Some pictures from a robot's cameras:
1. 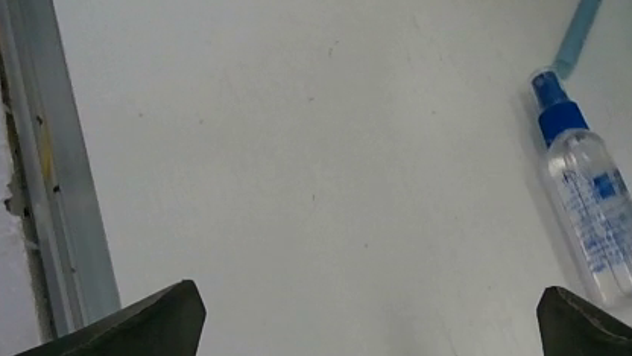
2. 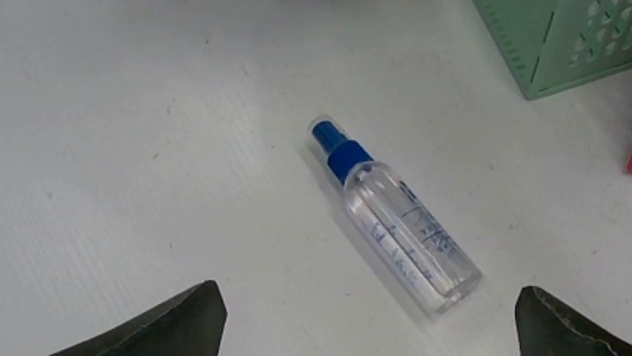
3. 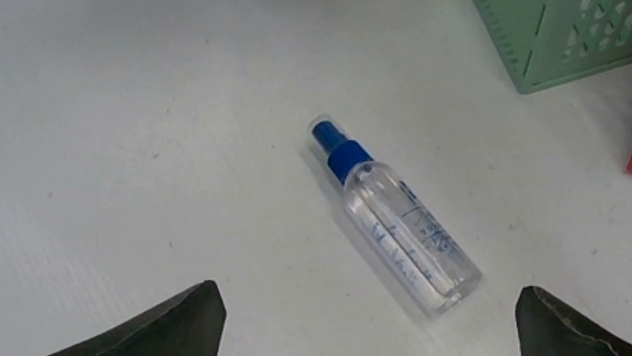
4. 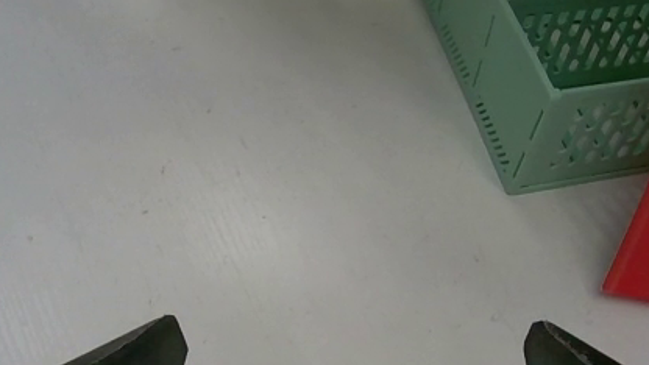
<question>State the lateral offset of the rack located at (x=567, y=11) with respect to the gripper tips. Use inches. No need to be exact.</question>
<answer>Right: 5 inches</answer>
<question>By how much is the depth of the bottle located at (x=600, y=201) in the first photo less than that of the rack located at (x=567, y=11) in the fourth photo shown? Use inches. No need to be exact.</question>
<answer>4 inches</answer>
